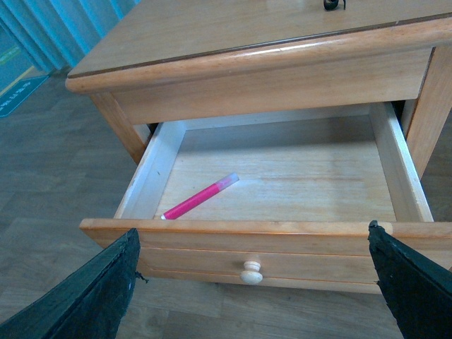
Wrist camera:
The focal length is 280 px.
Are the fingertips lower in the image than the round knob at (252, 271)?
No
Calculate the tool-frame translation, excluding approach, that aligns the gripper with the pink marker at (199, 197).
0.05 m left and 0.17 m down
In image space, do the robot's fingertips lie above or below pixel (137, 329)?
Above
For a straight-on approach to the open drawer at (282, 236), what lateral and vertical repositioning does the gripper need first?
0.04 m right and 0.10 m down
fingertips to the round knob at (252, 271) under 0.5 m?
Yes
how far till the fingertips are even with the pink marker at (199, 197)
0.27 m
